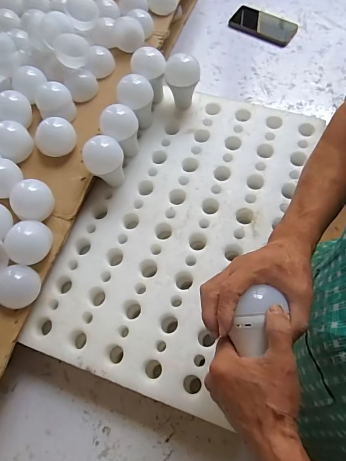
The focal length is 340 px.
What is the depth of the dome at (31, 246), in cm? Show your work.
Endpoints: (3, 243), (52, 243)
Real span ≈ 7.8 cm
Span in pixels = 52 - 3 = 49 px
Distance from the camera = focal length × real span / span in pixels = 340 × 7.8 / 49 = 54.1 cm
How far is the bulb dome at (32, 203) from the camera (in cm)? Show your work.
Endpoints: (9, 200), (54, 200)
Real span ≈ 7.6 cm
Span in pixels = 54 - 9 = 45 px
Distance from the camera = focal length × real span / span in pixels = 340 × 7.6 / 45 = 57.4 cm
